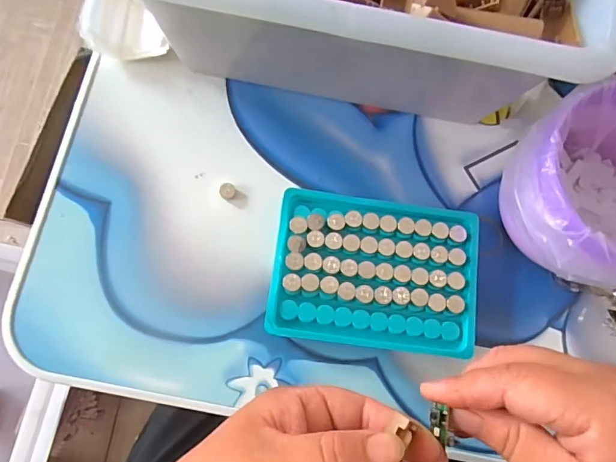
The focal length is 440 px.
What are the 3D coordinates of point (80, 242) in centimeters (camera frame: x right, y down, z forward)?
(-15.1, 0.7, 29.5)

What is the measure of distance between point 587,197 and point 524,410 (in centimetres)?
17.4

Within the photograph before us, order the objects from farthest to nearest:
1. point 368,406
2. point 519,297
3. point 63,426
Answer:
point 63,426
point 519,297
point 368,406

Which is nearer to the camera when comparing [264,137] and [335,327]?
[335,327]

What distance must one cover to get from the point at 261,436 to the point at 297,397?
1.09 inches

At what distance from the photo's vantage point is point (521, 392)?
18.7 centimetres

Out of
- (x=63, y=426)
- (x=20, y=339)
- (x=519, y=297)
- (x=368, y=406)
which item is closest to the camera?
(x=368, y=406)

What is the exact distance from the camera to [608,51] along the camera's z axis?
8.74 inches

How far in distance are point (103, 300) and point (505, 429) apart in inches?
9.46

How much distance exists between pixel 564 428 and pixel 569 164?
0.623ft

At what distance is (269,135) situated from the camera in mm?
324

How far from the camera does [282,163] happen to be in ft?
1.05

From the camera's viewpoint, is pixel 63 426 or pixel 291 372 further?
pixel 63 426

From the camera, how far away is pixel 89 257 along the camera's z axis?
0.29 metres

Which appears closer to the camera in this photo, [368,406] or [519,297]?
[368,406]

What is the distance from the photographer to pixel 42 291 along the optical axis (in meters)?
0.29

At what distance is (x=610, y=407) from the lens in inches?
6.75

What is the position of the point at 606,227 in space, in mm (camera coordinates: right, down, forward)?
(195, -2, 291)

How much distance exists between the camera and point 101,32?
12.40 inches

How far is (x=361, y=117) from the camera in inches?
13.06

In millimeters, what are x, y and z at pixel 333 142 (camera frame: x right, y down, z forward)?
(19, -65, 326)

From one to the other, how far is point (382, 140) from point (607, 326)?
20.1 cm
